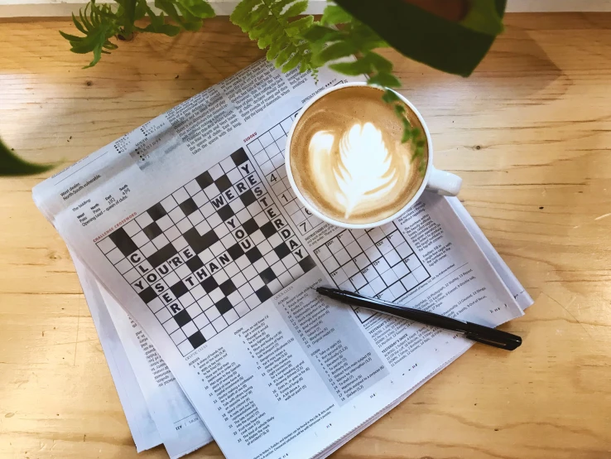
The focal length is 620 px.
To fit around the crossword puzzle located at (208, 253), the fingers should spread 112 mm.
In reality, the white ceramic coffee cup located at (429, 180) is 87 mm wide.
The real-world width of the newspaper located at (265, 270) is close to 279 mm.
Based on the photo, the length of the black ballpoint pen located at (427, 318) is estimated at 143 mm.
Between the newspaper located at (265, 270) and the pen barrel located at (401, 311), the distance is 98 mm.
